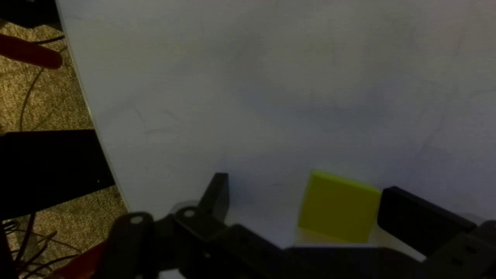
How far does the square yellow block at (341, 207) lie from the point of view of this shot?
a) 139 mm
b) 77 mm
a) 139 mm
Please check if the square yellow block at (341, 207)'s width goes beyond 20 mm.
a) Yes
b) No
a) Yes
